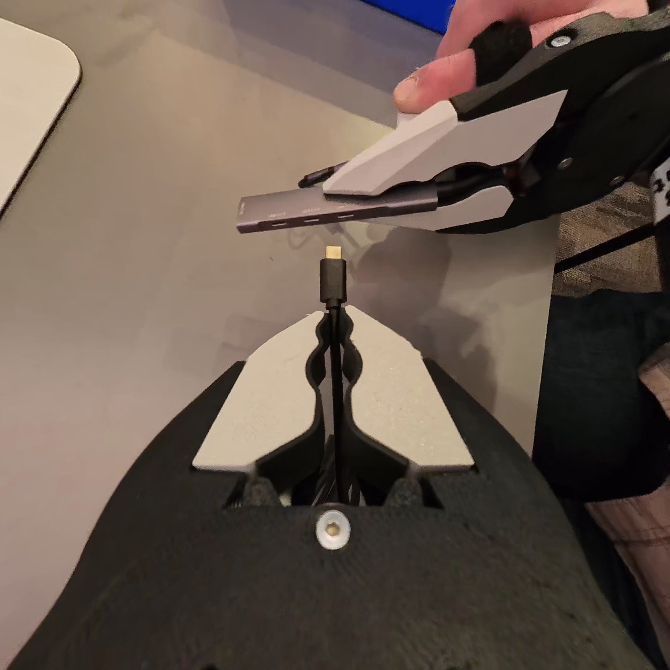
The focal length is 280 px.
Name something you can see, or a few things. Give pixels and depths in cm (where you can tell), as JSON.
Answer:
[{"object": "grey hub", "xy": [290, 212], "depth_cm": 14.6}, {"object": "grey table", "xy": [145, 253], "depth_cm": 22.0}, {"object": "black USB-C cable", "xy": [336, 399]}]

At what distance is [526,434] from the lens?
235 millimetres

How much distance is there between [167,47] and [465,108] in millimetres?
292

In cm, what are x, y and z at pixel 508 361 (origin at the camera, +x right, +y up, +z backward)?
(15.0, -2.3, -24.3)

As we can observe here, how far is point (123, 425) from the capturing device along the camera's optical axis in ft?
0.659

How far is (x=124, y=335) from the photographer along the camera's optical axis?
21.0 centimetres

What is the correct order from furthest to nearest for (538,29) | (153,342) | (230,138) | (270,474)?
(230,138)
(153,342)
(538,29)
(270,474)

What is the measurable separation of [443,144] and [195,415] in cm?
14.0

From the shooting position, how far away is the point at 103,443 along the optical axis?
19.8 cm

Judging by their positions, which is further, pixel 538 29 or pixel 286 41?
pixel 286 41

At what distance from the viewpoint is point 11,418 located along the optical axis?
7.59 inches

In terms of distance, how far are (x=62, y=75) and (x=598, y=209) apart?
161.8 centimetres

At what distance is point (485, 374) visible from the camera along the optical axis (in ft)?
0.784

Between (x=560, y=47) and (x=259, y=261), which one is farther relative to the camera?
(x=259, y=261)

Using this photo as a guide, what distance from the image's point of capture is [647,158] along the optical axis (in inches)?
5.41

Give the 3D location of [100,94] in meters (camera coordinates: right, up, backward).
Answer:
(-0.195, 0.201, -0.234)

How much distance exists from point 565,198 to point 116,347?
12.00 inches

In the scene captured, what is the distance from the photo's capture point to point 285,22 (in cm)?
26.6
